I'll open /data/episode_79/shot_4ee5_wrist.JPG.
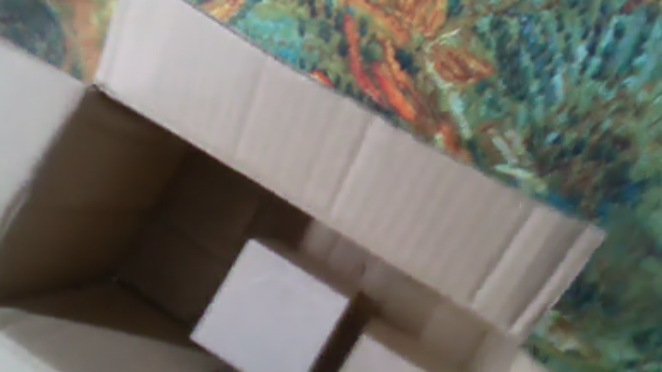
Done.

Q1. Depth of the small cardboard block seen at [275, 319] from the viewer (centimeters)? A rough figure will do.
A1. 38

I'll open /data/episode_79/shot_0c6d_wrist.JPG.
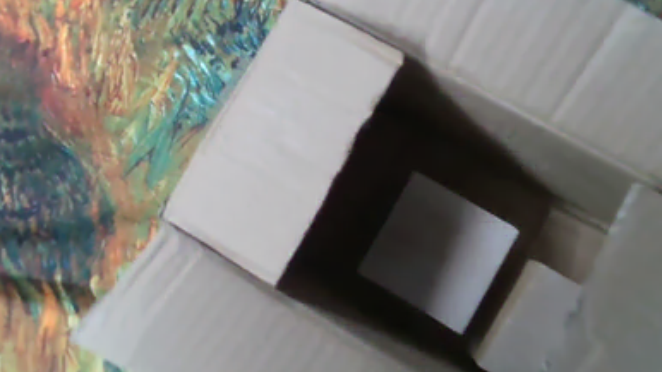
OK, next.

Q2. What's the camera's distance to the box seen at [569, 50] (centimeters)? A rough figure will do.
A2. 30

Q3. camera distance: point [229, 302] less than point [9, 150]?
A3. Yes

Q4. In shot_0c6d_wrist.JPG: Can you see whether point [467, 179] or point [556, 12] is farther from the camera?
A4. point [467, 179]

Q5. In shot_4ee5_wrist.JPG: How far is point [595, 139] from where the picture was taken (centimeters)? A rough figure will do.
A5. 43

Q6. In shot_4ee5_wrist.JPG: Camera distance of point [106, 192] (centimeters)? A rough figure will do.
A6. 39

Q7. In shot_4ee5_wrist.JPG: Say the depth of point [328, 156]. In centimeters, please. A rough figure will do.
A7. 28

